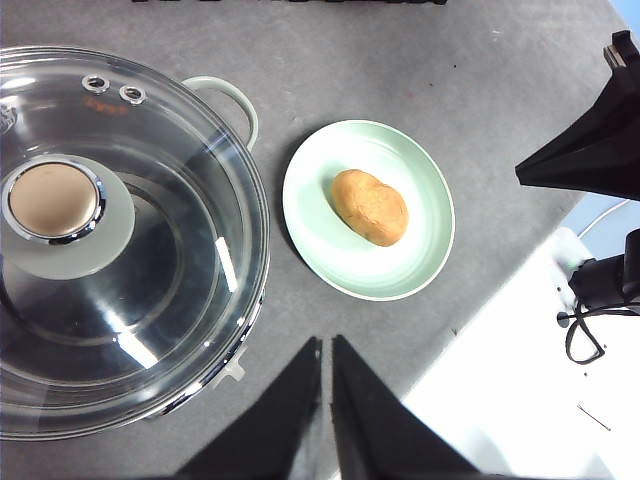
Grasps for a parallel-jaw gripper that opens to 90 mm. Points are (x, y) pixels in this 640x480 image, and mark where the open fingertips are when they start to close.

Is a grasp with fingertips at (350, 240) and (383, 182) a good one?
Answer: Yes

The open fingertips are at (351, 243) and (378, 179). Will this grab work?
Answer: Yes

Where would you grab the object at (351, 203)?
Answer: [[333, 230], [359, 166]]

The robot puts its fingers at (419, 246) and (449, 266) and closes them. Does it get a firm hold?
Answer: Yes

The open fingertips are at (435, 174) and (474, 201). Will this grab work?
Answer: No

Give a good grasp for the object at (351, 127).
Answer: [[420, 214], [463, 239]]

